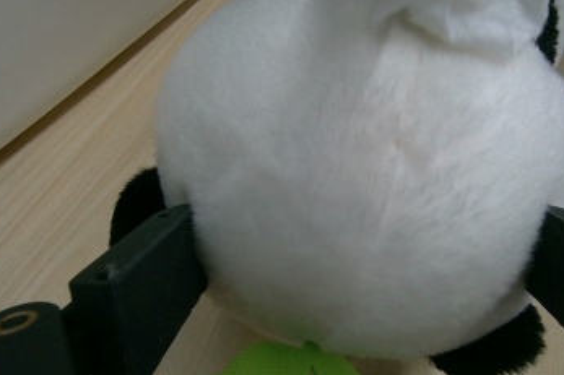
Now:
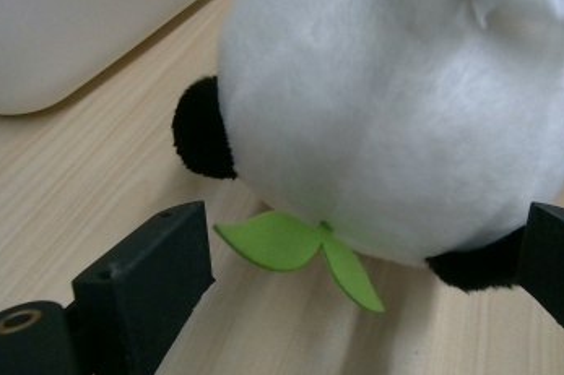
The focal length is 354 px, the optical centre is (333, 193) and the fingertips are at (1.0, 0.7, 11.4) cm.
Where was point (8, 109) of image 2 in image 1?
out of view
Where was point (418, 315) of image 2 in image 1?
out of view
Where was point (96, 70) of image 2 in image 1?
[28, 122]
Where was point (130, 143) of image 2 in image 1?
[67, 204]
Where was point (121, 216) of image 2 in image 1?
[51, 292]
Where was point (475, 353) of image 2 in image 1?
out of view
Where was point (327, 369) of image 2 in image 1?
out of view
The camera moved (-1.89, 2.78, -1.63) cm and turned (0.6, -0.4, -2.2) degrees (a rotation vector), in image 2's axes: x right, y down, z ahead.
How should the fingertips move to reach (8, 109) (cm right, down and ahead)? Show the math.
In image 1: out of view, so can't triangulate
Estimated depth: about 16.4 cm
Right of the camera = (x - centre x) * depth / focal length = (8 - 333) * 16.4 / 354 = -15.1 cm
Down from the camera = (y - centre y) * depth / focal length = (109 - 193) * 16.4 / 354 = -3.9 cm
Offset = (right, down, depth) - fingertips = (-15.1, -3.9, 16.4) - (1.0, 0.7, 11.4) = (-16.1, -4.6, 5.0) cm
Is that point where the fingertips would close? no
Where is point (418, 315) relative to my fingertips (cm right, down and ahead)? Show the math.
In image 1: out of view, so can't triangulate
Estimated depth: about 15.9 cm
Right of the camera = (x - centre x) * depth / focal length = (418 - 333) * 15.9 / 354 = 3.8 cm
Down from the camera = (y - centre y) * depth / focal length = (315 - 193) * 15.9 / 354 = 5.5 cm
Offset = (right, down, depth) - fingertips = (3.8, 5.5, 15.9) - (1.0, 0.7, 11.4) = (2.8, 4.8, 4.5) cm
Is that point where the fingertips would close? no
